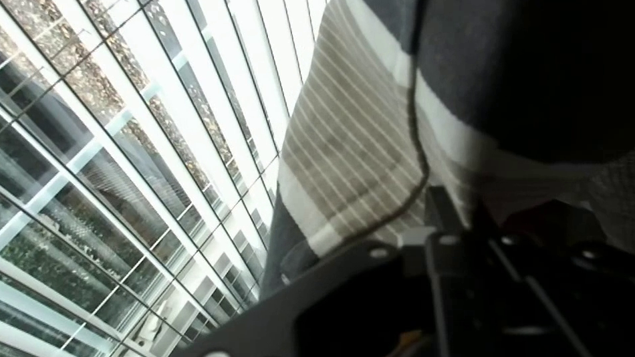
Depth check: which is nearer the camera, the surface at (408, 252) or the surface at (222, 350)?
A: the surface at (222, 350) B: the surface at (408, 252)
A: the surface at (222, 350)
Straight-line distance, the surface at (290, 307) to the surface at (222, 350) in inches?
0.6 inches.
Work out how far the surface at (408, 252) is from the surface at (357, 249). Report lengths in inches.
0.7 inches.
Which of the surface at (326, 288) and the surface at (450, 344) is the camera farther from?
A: the surface at (450, 344) B: the surface at (326, 288)
B: the surface at (326, 288)
Which one's further back, the surface at (290, 307) or the surface at (436, 210)?
A: the surface at (436, 210) B: the surface at (290, 307)
A: the surface at (436, 210)
